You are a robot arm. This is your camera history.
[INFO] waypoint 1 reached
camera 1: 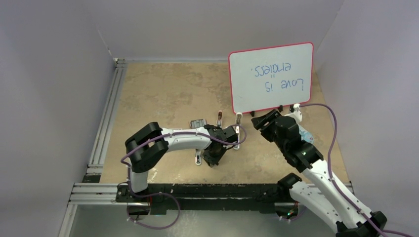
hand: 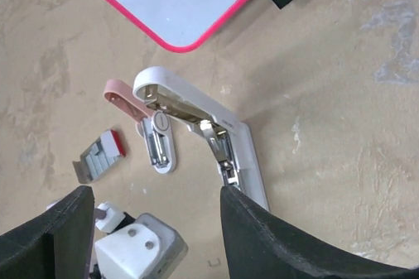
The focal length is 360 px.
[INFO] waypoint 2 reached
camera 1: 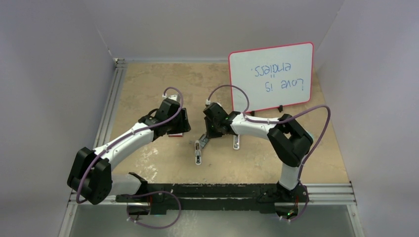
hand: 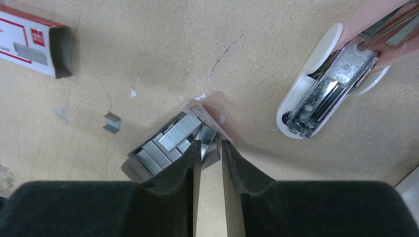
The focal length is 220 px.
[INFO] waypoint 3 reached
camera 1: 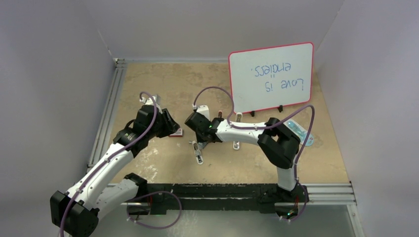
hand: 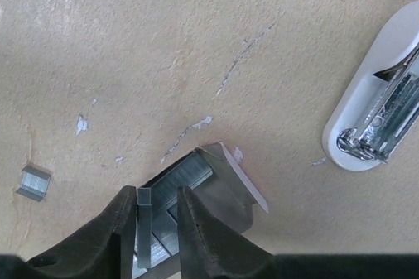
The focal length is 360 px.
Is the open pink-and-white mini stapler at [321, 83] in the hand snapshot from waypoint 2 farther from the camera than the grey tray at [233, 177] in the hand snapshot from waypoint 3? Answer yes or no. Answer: no
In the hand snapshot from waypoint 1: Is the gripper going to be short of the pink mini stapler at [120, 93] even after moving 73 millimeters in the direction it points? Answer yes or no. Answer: yes
